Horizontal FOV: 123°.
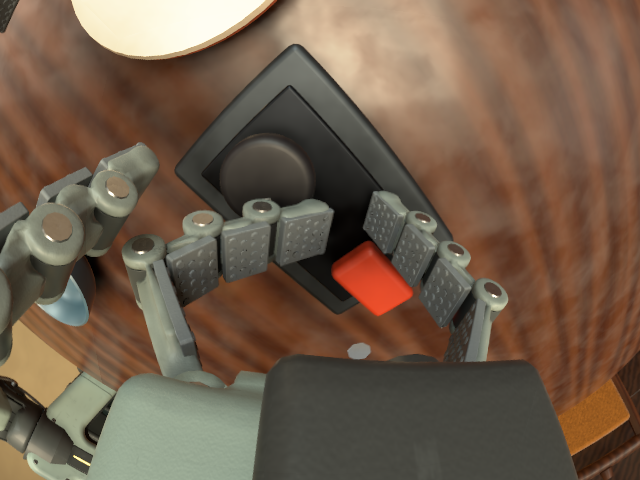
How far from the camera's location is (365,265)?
0.149 metres

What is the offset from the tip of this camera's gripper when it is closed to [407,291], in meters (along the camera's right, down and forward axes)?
(0.044, 0.046, 0.011)

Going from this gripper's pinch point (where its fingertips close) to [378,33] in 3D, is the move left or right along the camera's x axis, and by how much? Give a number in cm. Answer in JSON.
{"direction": "right", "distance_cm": 2.8}

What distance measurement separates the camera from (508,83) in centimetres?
14.4

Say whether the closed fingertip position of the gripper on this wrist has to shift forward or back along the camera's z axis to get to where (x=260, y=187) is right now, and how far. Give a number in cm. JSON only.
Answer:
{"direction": "back", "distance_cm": 2.7}

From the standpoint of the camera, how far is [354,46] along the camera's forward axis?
5.50 inches

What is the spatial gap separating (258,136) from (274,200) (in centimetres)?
2.8

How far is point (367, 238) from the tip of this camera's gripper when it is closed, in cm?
3.3

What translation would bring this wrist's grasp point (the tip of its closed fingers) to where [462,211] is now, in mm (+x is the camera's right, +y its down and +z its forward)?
(97, -3, 46)

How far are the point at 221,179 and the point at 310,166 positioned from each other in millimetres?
38

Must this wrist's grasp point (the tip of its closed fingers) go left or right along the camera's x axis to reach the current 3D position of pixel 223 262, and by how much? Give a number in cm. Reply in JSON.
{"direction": "left", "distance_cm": 3.9}

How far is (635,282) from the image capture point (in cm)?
24.3

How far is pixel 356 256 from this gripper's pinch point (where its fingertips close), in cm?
2.9

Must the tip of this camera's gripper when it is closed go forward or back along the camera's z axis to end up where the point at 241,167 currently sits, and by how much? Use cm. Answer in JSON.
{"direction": "back", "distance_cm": 3.1}

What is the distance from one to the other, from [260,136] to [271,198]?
27 mm

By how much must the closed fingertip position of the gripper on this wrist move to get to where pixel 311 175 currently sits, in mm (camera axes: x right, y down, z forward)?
(-8, -9, -28)

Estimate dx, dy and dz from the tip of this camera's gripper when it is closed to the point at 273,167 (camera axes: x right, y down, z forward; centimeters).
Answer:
(-2.3, -1.2, -3.1)

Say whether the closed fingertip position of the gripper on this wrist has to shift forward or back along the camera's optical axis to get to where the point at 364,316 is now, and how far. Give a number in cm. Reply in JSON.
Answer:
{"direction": "forward", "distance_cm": 10.3}

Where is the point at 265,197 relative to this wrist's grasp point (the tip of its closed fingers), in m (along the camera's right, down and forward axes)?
(-0.028, -0.001, -0.024)

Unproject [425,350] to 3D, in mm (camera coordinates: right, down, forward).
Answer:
(110, 115, 282)
